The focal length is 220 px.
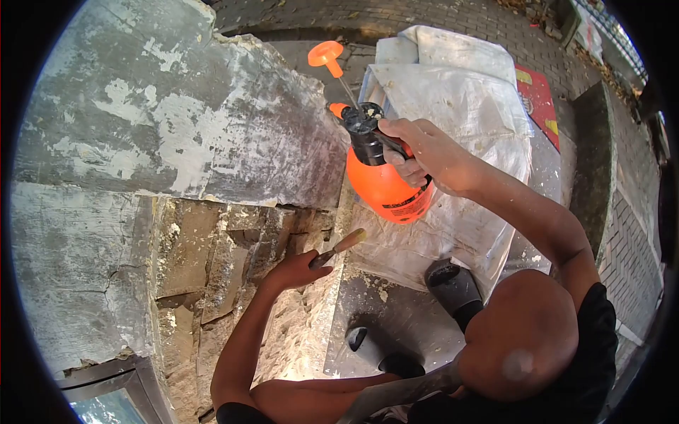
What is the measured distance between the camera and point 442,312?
0.523 metres

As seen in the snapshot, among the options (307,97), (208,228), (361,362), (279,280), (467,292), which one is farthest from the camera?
(361,362)

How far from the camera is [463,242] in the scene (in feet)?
1.620

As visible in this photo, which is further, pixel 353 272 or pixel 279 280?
pixel 353 272

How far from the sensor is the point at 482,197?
0.219 meters

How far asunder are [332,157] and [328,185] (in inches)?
2.92

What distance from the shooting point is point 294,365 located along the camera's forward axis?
127.6cm

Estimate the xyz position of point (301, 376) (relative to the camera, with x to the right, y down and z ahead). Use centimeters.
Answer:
(-31.4, 123.7, 127.7)

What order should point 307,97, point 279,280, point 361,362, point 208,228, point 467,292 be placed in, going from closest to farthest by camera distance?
1. point 208,228
2. point 307,97
3. point 279,280
4. point 467,292
5. point 361,362

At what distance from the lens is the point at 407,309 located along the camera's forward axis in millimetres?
549

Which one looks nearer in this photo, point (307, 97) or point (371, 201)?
point (307, 97)

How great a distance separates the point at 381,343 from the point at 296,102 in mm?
641

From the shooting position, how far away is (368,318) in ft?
1.880

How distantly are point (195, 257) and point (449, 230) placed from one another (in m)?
0.552

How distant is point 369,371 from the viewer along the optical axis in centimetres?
54.4

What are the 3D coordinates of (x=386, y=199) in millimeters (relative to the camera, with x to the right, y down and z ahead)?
(69, -20, 347)

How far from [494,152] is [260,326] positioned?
2.088ft

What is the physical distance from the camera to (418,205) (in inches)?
15.05

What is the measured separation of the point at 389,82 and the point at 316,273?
0.499m

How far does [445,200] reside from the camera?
51.0 cm

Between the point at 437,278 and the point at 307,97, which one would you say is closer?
the point at 307,97

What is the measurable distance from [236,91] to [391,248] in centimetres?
50.5

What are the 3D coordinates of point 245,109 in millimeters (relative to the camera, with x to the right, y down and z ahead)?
(-111, -118, 210)
